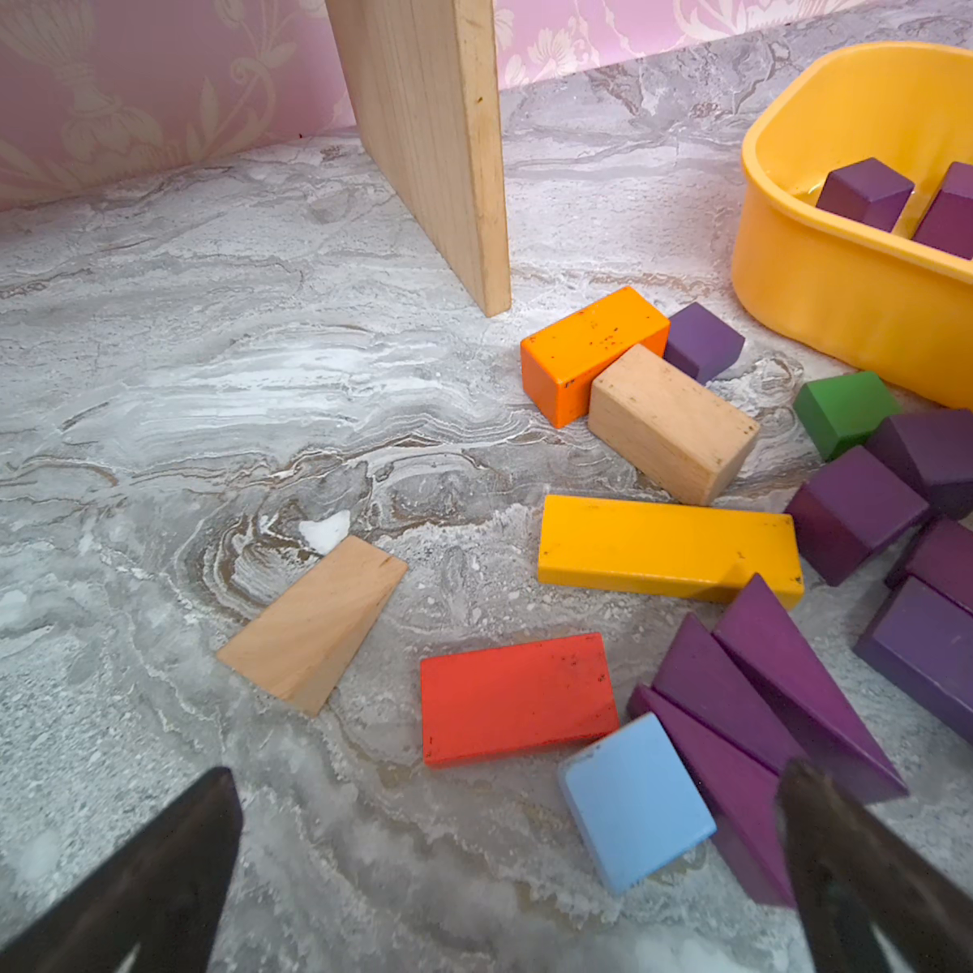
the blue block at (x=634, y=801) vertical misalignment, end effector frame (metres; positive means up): -0.046
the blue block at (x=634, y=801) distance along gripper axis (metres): 0.029
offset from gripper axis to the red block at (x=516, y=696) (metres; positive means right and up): 0.002, -0.046
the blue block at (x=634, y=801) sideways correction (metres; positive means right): 0.032
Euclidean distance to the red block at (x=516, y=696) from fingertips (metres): 0.077
